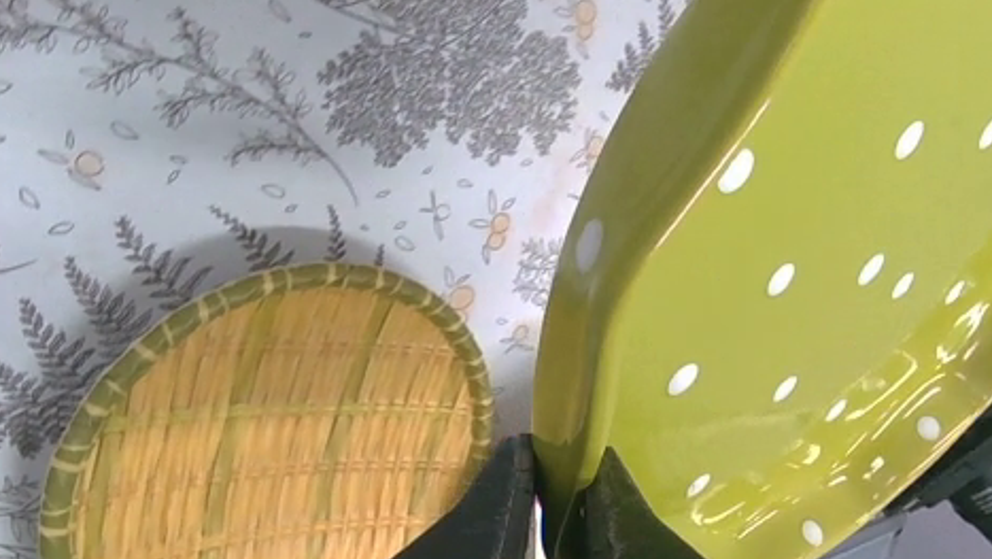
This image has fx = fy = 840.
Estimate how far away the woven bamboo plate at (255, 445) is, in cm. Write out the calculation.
Actual size ≈ 16.9 cm
Opposite edges: (63, 439), (490, 427)
Apparent size = sqrt((490 - 63)^2 + (439 - 427)^2) = 427 px
Distance from the camera = focal length * actual size / apparent size = 840 * 16.9 / 427 = 33.2 cm
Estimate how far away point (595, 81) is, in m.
0.370
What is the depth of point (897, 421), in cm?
24.1
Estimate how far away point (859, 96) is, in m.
0.139
